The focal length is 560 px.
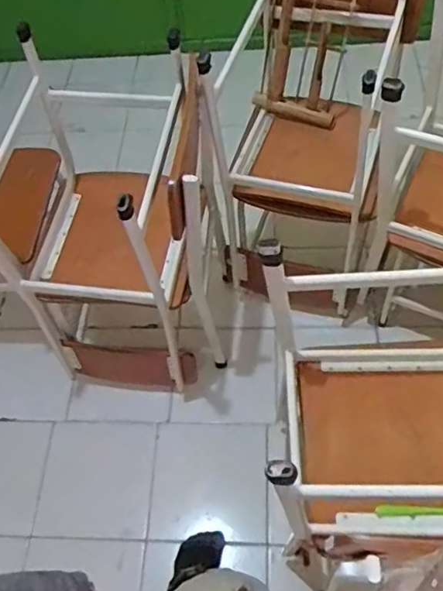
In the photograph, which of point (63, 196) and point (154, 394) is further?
point (154, 394)

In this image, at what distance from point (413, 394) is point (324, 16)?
0.92 m

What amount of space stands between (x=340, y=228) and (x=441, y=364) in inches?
33.90

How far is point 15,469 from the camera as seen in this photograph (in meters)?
1.67

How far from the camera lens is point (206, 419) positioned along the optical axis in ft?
5.41

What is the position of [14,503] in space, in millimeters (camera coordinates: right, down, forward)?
(-595, 595, 1642)

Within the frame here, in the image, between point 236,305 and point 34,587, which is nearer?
point 34,587

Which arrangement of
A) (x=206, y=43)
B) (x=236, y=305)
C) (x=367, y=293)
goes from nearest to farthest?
(x=367, y=293)
(x=236, y=305)
(x=206, y=43)

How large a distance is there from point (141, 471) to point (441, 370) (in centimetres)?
88.5

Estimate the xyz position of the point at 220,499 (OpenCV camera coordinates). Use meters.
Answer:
(-0.003, 0.534, 1.501)

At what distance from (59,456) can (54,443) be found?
0.04 meters

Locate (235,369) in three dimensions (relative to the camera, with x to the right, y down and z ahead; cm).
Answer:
(4.2, 21.7, 166.9)

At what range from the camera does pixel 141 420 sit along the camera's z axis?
5.473ft

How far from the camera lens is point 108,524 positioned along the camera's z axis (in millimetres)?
1547

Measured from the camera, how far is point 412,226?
4.306 ft

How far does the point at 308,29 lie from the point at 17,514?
1.53 meters

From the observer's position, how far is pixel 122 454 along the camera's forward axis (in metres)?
1.64

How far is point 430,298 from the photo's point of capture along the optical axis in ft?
5.48

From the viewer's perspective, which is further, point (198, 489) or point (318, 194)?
point (198, 489)

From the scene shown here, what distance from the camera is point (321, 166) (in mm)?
1575

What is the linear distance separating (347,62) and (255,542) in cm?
123.3

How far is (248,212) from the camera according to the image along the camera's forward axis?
1703 mm

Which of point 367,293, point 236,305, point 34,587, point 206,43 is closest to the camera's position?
point 34,587
